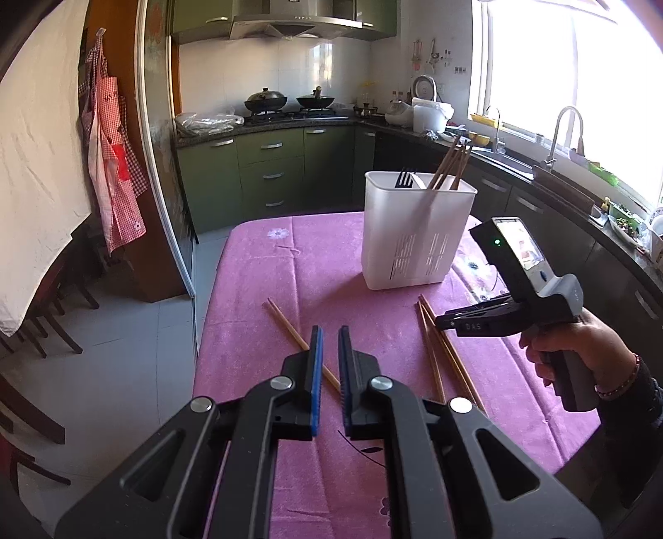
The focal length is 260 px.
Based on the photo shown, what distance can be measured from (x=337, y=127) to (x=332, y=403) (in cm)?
183.3

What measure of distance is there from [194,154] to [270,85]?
93.6 centimetres

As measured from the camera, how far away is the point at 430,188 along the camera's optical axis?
27.0cm

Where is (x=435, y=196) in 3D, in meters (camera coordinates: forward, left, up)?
(0.273, -0.126, 0.089)

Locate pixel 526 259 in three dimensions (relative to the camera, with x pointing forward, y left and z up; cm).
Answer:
(17.4, -17.4, 1.1)

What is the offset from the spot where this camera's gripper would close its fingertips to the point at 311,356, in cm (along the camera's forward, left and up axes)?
(-3.5, 0.6, 0.2)

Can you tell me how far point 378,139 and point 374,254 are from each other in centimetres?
145.2

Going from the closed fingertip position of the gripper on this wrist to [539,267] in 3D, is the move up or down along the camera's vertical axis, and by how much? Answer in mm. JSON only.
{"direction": "up", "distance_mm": 39}

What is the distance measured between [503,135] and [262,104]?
5.327 feet

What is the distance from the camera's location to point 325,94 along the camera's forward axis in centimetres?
190.5

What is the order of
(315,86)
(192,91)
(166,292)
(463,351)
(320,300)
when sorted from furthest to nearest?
(315,86), (192,91), (166,292), (320,300), (463,351)

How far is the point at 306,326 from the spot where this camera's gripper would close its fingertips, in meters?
0.191

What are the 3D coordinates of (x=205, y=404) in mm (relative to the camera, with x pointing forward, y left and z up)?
(64, 38, -41)

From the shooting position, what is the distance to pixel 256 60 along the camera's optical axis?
4.896ft

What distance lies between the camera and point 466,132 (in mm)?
1189

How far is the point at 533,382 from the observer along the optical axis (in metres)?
0.228

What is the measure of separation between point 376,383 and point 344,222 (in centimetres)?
47.1

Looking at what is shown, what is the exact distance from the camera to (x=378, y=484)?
0.167 m

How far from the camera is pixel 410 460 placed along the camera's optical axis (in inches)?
1.77

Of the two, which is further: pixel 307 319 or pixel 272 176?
pixel 272 176

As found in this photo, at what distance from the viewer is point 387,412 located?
68 millimetres

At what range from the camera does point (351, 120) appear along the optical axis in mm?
1648

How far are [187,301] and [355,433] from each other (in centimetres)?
148.8

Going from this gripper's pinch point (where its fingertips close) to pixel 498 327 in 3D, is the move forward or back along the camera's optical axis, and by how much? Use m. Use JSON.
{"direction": "forward", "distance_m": 0.050}

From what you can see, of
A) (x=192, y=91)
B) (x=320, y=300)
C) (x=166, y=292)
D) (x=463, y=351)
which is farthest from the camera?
(x=192, y=91)

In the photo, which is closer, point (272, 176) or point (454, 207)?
point (454, 207)

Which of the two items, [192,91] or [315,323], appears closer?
[315,323]
